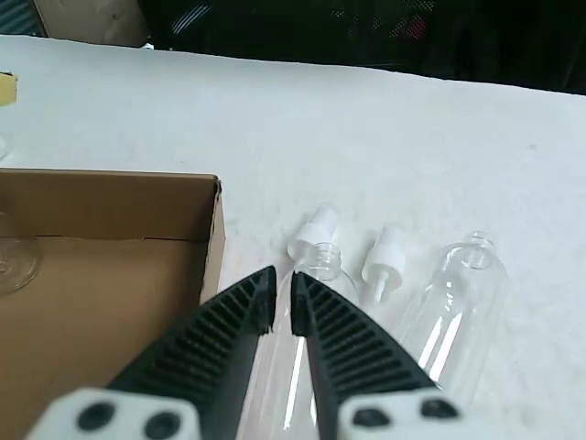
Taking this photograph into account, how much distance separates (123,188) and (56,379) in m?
0.109

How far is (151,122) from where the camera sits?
1.293 ft

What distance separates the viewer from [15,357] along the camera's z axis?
0.741ft

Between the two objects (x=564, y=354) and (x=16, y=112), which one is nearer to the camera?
(x=564, y=354)

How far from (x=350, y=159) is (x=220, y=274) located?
0.531ft

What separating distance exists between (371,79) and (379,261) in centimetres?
27.9

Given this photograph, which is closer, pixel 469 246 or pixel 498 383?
pixel 498 383

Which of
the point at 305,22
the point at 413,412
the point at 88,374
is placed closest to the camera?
the point at 413,412

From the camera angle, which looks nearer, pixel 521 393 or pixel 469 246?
pixel 521 393

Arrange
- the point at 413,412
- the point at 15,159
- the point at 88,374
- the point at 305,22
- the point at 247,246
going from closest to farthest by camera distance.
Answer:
the point at 413,412
the point at 88,374
the point at 247,246
the point at 15,159
the point at 305,22

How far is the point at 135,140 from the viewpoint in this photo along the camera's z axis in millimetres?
373

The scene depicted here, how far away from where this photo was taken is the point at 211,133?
385mm

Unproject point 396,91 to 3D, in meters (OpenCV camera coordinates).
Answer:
(0.106, -0.142, 0.454)

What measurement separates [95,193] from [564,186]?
14.36 inches

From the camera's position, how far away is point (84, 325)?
9.49 inches

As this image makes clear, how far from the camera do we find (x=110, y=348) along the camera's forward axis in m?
0.233

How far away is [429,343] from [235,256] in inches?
5.34

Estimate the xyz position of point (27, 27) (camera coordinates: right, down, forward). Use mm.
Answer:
(-775, -548, 1164)

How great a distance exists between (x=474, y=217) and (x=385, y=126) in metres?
0.133

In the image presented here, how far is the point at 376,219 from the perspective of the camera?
315mm

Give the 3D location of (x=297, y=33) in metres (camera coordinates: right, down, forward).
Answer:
(-0.005, -0.288, 0.639)

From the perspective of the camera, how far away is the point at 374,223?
31.2cm

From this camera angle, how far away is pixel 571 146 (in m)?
0.397
